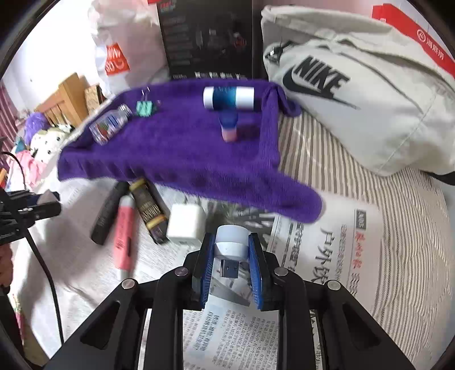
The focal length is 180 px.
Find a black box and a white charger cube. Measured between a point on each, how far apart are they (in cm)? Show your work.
Black box: pixel (209, 53), depth: about 27.5 cm
White charger cube: pixel (187, 219), depth: about 13.2 cm
Difference across the image: about 31.1 cm
Depth difference = 27.5 - 13.2 = 14.3 cm
Total distance = sqrt(difference across the image^2 + depth difference^2) = sqrt(31.1^2 + 14.3^2) = 34.2 cm
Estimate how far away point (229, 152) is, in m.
0.194
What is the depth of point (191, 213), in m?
0.134
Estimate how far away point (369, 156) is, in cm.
16.6
